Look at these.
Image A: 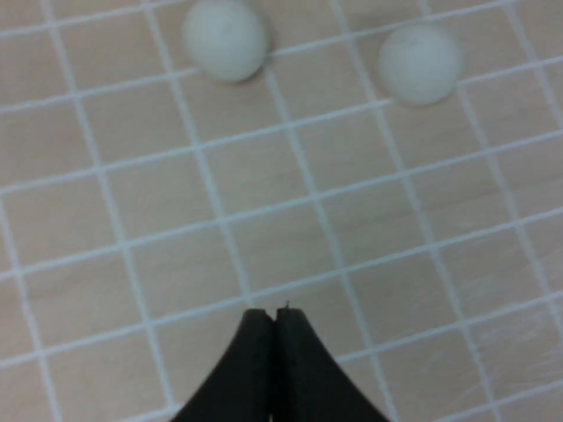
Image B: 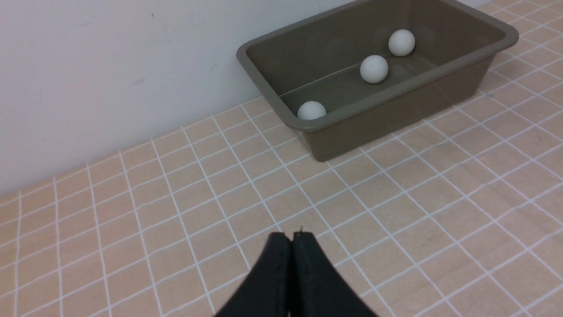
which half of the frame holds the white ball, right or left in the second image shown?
right
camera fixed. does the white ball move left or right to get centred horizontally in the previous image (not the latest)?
left
